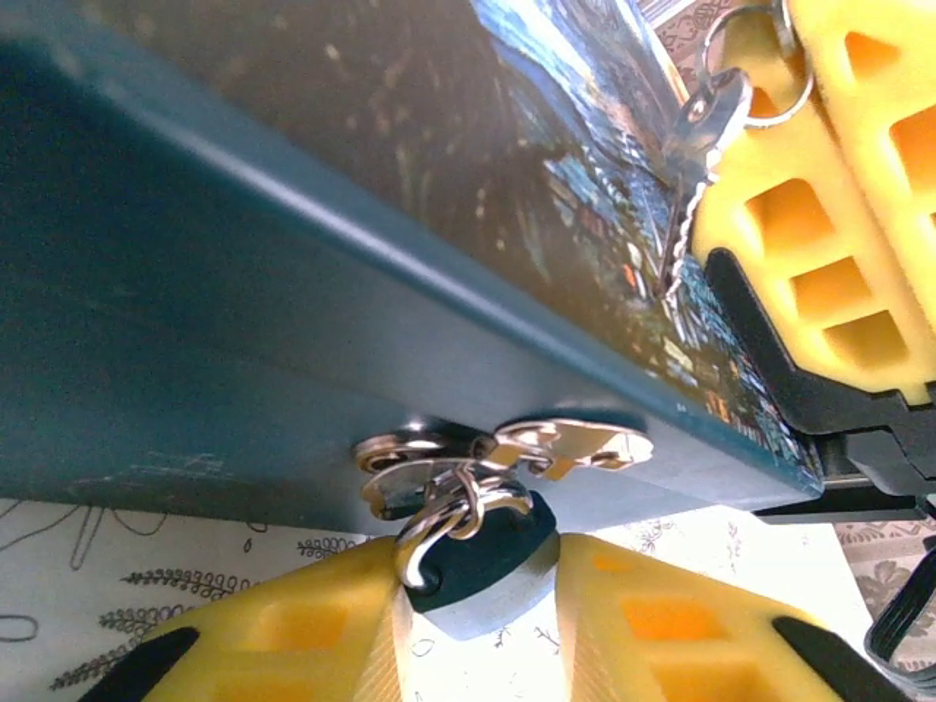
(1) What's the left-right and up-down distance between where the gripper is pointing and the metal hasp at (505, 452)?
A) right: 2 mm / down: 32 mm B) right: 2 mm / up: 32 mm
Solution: B) right: 2 mm / up: 32 mm
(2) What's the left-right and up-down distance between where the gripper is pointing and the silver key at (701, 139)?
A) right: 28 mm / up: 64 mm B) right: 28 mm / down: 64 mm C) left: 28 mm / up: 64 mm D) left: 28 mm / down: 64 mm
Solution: A) right: 28 mm / up: 64 mm
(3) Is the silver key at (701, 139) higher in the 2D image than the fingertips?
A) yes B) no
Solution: A) yes
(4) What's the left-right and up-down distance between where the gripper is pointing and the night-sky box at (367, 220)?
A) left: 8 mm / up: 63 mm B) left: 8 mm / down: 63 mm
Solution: A) left: 8 mm / up: 63 mm
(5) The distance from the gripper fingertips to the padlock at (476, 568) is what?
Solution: 13 mm
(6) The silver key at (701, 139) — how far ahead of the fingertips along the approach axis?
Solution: 10 mm
